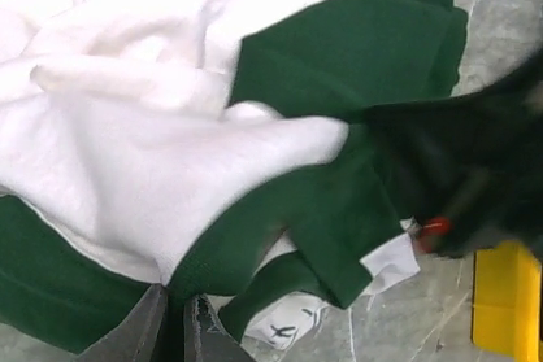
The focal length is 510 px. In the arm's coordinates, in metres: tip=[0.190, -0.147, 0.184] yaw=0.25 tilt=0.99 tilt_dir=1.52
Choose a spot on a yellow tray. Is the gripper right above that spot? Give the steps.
Yellow tray: pixel (507, 273)
Where the gripper would land: (74, 277)
Offset right in the picture ≈ 0.324 m
Offset up in the picture ≈ 0.004 m
Picture right, in the arm's axes = (cos(yaw), sin(yaw)) = (cos(0.25), sin(0.25)) = (0.969, 0.247)
Picture up, in the arm's axes = (-sin(yaw), cos(yaw)) = (-0.247, 0.969)
Move = offset right × picture right + offset up × picture up = 0.324 × (0.969, 0.247) + 0.004 × (-0.247, 0.969) = (0.313, 0.084) m
Target = tip + move = (0.190, -0.147) + (0.313, 0.084) = (0.503, -0.063) m
Distance to move = √(0.313² + 0.084²) = 0.324 m
Lined up (within 0.02 m)? 0.324 ≥ 0.02, so no
